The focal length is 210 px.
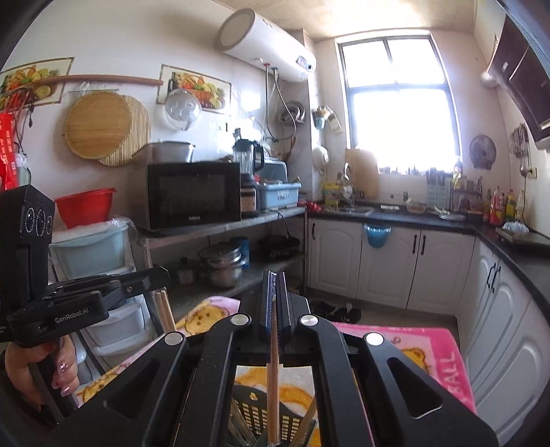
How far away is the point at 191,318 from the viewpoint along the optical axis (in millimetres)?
580

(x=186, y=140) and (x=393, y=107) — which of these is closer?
(x=186, y=140)

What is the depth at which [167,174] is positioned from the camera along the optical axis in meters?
0.719

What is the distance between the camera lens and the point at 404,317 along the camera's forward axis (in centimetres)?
123.7

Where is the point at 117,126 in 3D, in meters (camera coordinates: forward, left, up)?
(0.757, 0.780, 0.502)

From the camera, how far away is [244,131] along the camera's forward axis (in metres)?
1.508

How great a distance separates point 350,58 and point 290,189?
180.4 centimetres

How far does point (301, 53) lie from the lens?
4.294 feet

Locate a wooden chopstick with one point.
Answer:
[274,385]

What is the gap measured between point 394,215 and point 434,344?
1159 mm

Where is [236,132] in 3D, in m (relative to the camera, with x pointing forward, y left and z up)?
(1.431, 0.266, 0.689)

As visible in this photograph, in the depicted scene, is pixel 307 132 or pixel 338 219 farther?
pixel 307 132

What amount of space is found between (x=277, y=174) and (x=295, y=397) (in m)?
1.487

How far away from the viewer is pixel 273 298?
0.099m

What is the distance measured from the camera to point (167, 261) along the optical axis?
1114 mm

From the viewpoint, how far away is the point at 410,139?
1.525 metres

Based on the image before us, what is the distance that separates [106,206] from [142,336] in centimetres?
57.0

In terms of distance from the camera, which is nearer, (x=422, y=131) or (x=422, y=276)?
(x=422, y=276)
